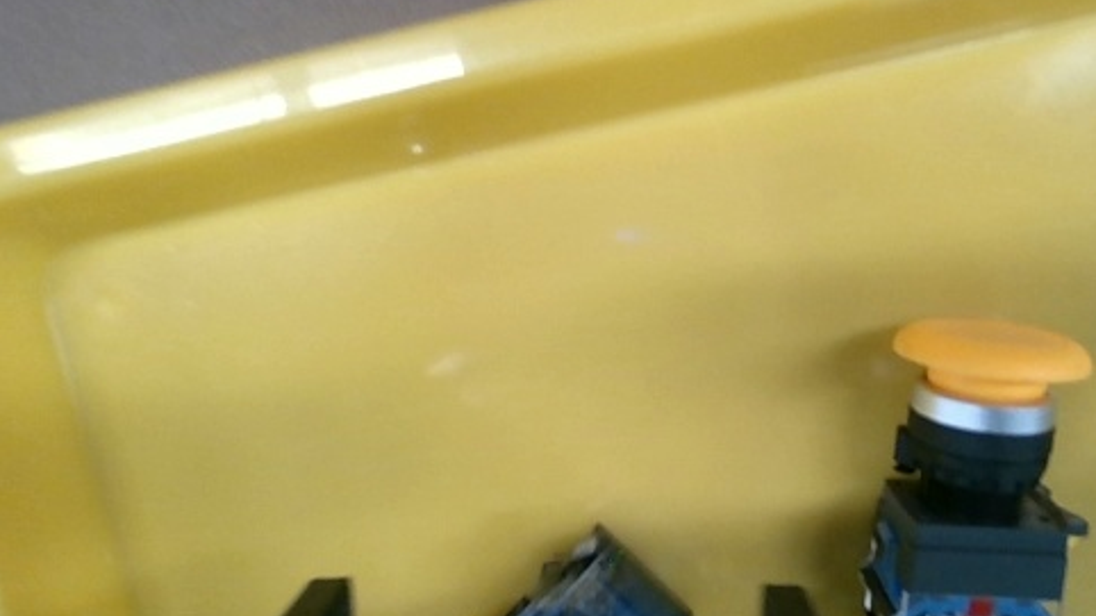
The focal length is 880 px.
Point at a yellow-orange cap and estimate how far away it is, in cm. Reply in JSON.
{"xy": [1003, 364], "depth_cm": 17.5}
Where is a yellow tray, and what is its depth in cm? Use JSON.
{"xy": [405, 308], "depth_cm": 20.8}
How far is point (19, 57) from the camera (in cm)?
20.7
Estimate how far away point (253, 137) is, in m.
0.179
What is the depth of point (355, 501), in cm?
21.3
